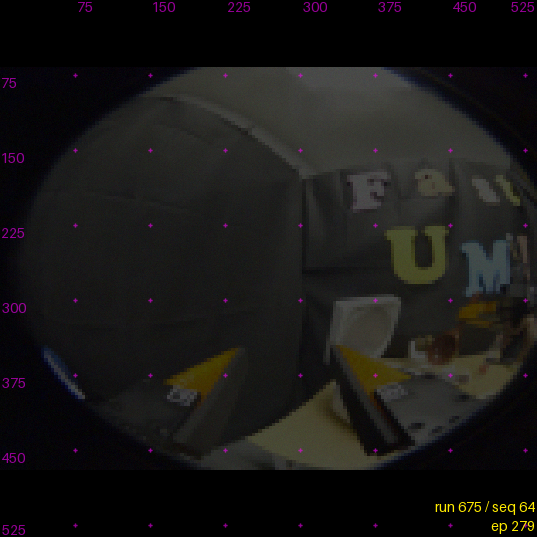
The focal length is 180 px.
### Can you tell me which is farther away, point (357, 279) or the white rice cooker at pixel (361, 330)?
Point (357, 279).

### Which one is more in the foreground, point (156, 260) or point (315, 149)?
Point (156, 260).

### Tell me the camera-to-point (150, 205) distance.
Approximately 43.9 cm.

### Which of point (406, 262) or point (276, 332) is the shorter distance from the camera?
Point (406, 262).

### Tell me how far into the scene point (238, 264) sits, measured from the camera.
Approximately 76.9 cm.

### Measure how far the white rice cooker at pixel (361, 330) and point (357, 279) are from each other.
Approximately 53.6 cm.

